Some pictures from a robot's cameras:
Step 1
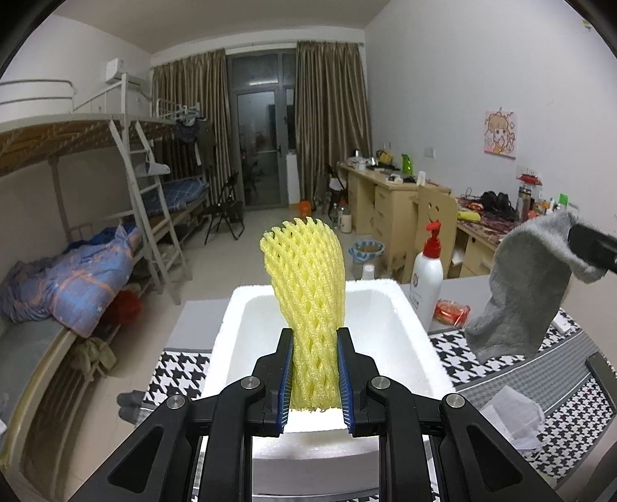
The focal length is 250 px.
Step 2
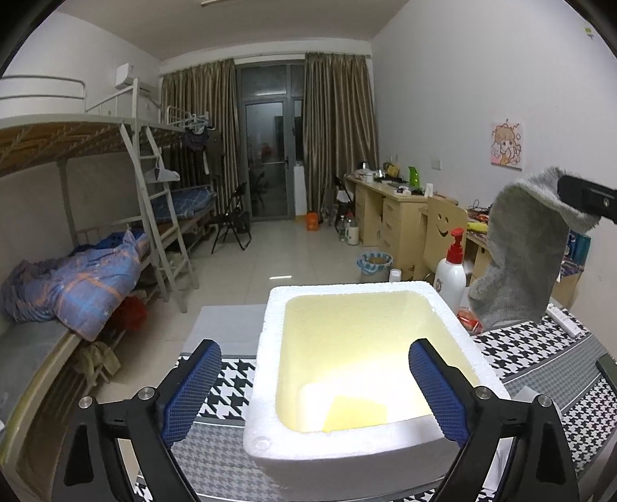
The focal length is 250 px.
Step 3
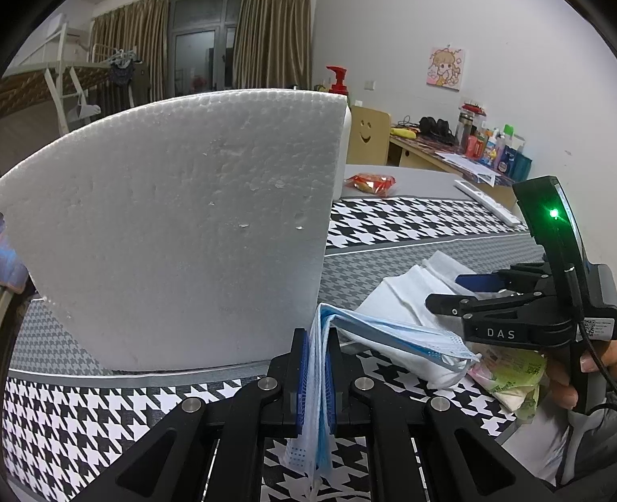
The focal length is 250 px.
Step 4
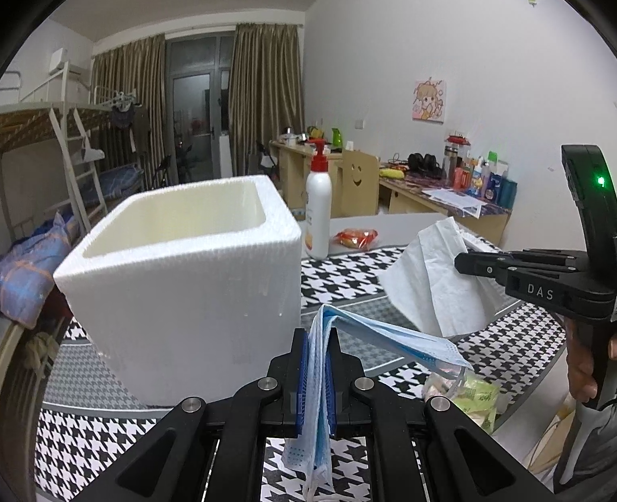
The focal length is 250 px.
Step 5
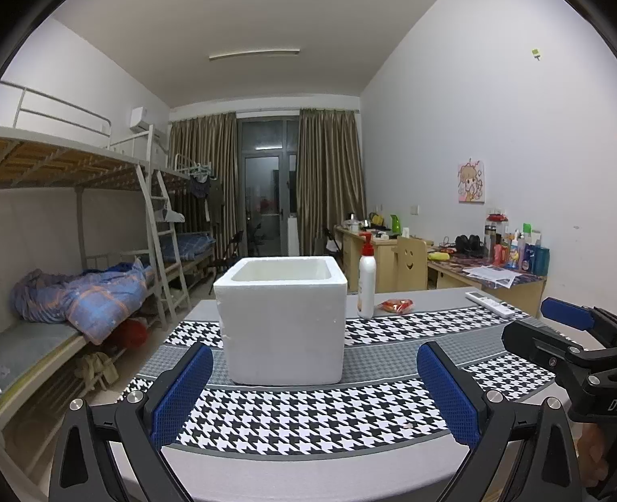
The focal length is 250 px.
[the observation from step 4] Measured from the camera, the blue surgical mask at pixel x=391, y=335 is eleven centimetres away.
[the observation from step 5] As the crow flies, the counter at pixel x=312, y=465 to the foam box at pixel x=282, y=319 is eighteen centimetres.
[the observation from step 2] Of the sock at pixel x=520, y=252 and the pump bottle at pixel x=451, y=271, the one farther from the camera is the pump bottle.
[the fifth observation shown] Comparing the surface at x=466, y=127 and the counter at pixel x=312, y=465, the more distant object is the surface at x=466, y=127.
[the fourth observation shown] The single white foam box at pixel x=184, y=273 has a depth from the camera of twelve centimetres.
